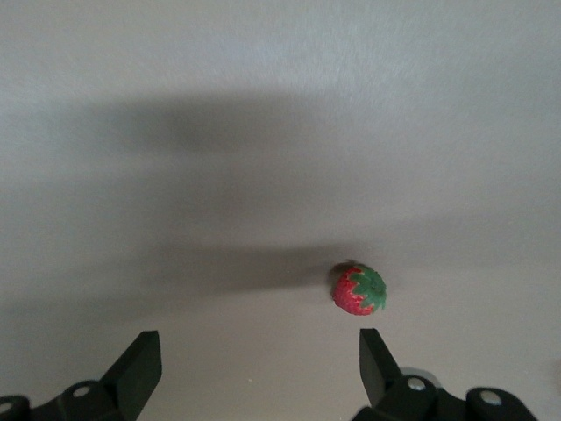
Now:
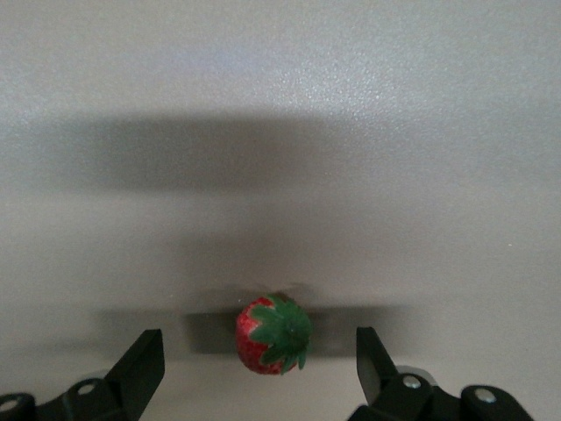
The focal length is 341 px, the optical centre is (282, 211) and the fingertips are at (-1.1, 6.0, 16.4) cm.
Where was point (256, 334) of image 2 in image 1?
[355, 291]
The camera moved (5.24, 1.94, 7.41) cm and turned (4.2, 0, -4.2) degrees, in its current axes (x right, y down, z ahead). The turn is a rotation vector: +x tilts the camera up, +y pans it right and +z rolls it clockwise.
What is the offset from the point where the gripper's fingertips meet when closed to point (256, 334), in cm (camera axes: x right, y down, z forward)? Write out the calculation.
Match in image 1: (355, 291)
Lens distortion: small
Without the rotation = (355, 291) rotated by (-4.2, 0, 4.2) degrees = (349, 323)
Parallax in x = 349 - 256 = 93 px
Pixels from centre = 349 - 282 = 67 px
Depth = (focal length * move right - pixels from centre * move ahead) / parallax = (341 * 5.24 - 67 * 7.41) / 93 = (1786.84 - 496.47) / 93 = 1290.37 / 93 = 13.9 cm
Right of the camera = (x - centre x) * depth / focal length = (256 - 282) * 13.9 / 341 = -1.1 cm
Down from the camera = (y - centre y) * depth / focal length = (334 - 211) * 13.9 / 341 = 5.0 cm
From the fingertips = (right, down, depth) - fingertips = (-1.1, 5.0, 13.9) - (-1.1, 6.0, 16.4) = (0.0, -1.0, -2.5) cm
Between the fingers? maybe
